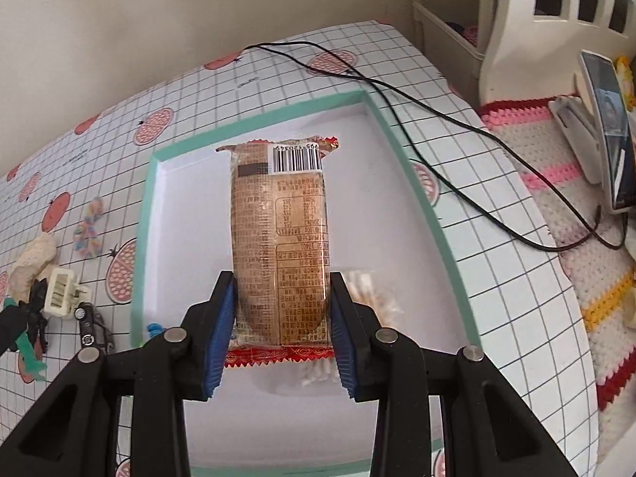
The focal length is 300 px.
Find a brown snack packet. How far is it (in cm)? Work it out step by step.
Pixel: (278, 187)
Opposite edges: (277, 142), (290, 344)
Span in pixels = sqrt((290 - 277)^2 + (344 - 142)^2) = 202 px
True span: about 7.9 cm
Distance = focal length * true span / span in pixels = 300 * 7.9 / 202 = 11.7 cm
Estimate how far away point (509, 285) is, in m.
0.16
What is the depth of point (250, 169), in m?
0.12
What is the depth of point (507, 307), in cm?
15.3
